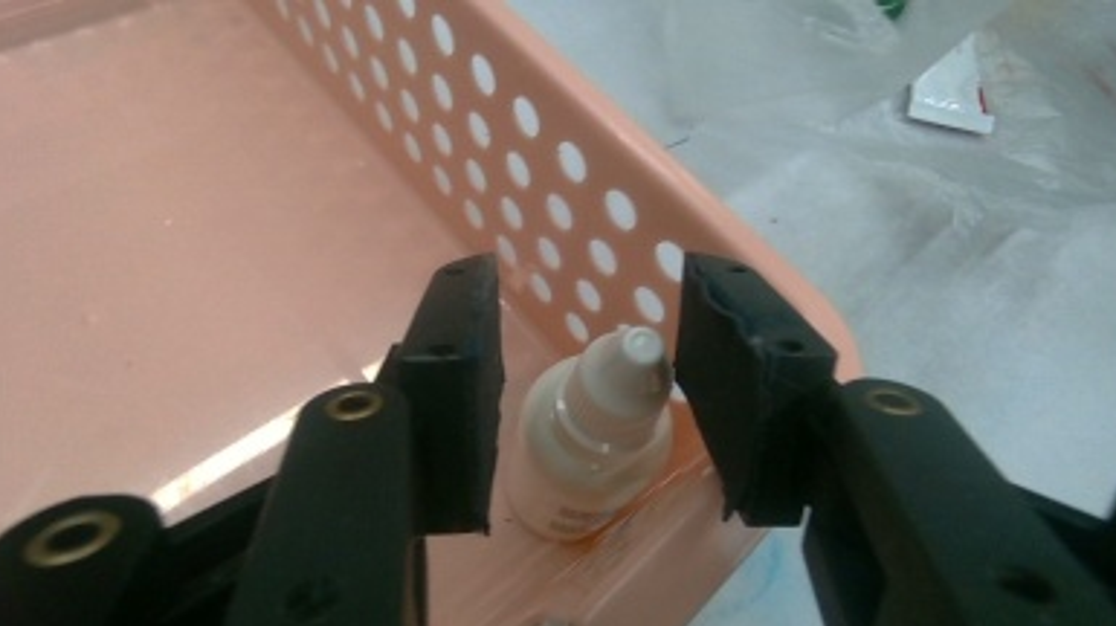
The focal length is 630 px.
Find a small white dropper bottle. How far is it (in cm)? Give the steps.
Location: (589, 462)
Endpoints: (523, 434), (671, 434)
Size in pixels = 671 − 523 = 148 px
True size ≈ 2.7 cm
Depth = focal length × true size / size in pixels = 630 × 2.7 / 148 = 11.5 cm
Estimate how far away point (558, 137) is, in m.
0.128
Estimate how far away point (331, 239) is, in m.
0.190
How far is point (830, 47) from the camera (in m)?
0.259
